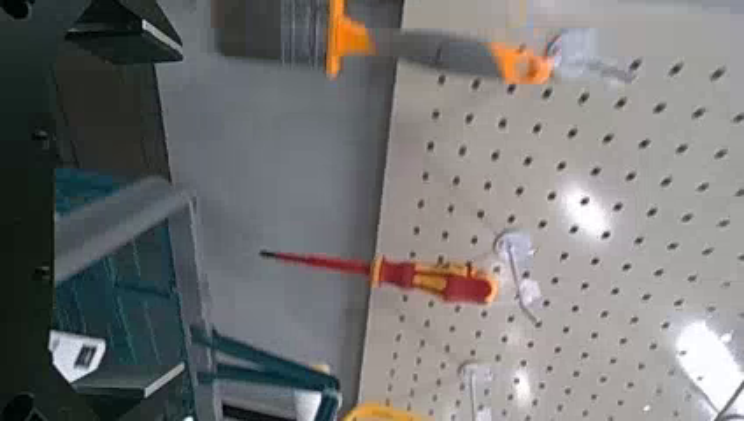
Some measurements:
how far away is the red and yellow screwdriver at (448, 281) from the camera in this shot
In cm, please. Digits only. 30.2
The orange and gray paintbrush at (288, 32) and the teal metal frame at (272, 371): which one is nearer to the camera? orange and gray paintbrush
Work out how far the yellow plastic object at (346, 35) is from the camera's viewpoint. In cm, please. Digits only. 24.5
